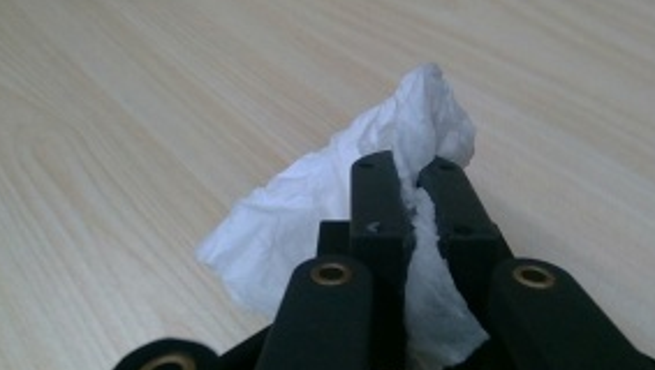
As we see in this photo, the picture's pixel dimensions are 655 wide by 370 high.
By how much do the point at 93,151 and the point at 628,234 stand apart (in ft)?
0.658

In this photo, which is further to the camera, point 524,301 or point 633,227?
point 633,227

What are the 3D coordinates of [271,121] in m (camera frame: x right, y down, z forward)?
(-0.022, -0.026, 0.202)

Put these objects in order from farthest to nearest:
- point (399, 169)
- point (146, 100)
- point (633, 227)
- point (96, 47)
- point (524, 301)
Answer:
point (96, 47) > point (146, 100) > point (633, 227) > point (399, 169) > point (524, 301)

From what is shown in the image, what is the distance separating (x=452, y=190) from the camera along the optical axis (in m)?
0.092

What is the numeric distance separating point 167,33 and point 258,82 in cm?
6.0

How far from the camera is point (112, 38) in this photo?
9.57 inches

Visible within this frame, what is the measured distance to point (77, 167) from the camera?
0.207 meters

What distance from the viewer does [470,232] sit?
80 millimetres

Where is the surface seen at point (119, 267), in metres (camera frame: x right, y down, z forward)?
(-0.073, 0.029, 0.181)

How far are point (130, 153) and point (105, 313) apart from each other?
6.4 centimetres

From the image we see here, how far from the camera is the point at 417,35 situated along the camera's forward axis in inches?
8.31

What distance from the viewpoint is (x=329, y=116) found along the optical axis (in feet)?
0.650

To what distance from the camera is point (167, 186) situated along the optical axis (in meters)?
0.195

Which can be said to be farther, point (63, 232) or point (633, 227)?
point (63, 232)

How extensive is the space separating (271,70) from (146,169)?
0.065 m

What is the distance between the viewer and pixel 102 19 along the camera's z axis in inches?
9.90

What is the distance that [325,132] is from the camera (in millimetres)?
195

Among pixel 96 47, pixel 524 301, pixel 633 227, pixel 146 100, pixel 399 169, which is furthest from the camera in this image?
pixel 96 47

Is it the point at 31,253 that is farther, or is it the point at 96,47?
the point at 96,47

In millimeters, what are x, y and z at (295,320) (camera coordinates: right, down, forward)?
(-4, 16, 63)

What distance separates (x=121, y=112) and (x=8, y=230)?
0.204 feet

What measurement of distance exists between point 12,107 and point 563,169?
23.3cm
